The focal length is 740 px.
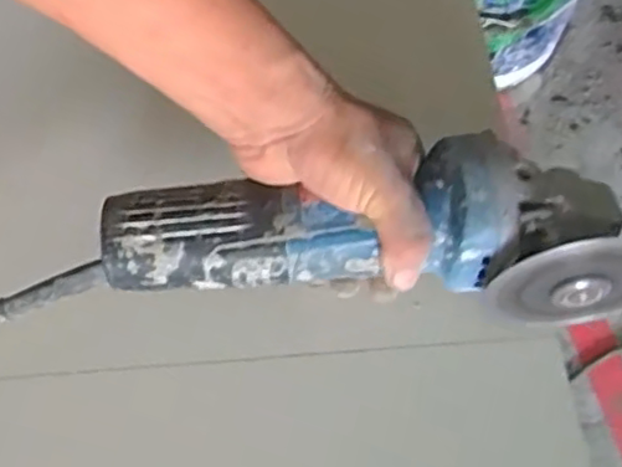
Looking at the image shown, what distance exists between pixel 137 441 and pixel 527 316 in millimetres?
245

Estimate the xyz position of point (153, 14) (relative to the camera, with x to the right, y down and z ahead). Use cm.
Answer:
(-6.3, -8.8, 29.4)

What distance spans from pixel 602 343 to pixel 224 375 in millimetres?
521

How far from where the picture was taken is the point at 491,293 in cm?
38.4

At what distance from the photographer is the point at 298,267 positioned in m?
0.383

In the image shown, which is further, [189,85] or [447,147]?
[447,147]

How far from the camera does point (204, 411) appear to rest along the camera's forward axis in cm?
46.9

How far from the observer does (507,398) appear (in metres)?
0.483

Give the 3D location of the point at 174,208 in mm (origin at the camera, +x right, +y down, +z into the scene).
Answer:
(-71, -13, 384)

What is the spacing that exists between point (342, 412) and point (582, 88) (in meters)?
0.651

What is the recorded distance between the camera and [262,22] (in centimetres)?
32.6

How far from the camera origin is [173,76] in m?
0.329

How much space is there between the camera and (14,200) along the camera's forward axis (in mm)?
489

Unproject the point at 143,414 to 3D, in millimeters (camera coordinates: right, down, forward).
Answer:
(-105, 114, 461)

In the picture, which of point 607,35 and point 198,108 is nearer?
point 198,108

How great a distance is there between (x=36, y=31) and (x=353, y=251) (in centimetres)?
31.6

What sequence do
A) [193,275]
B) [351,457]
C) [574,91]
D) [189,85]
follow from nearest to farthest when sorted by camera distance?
1. [189,85]
2. [193,275]
3. [351,457]
4. [574,91]

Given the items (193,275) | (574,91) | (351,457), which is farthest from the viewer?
(574,91)

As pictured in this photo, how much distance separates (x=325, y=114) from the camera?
0.353m

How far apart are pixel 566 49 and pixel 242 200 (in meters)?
0.740

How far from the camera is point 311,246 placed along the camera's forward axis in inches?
14.85

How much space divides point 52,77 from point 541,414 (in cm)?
41.0

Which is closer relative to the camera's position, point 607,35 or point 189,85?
point 189,85
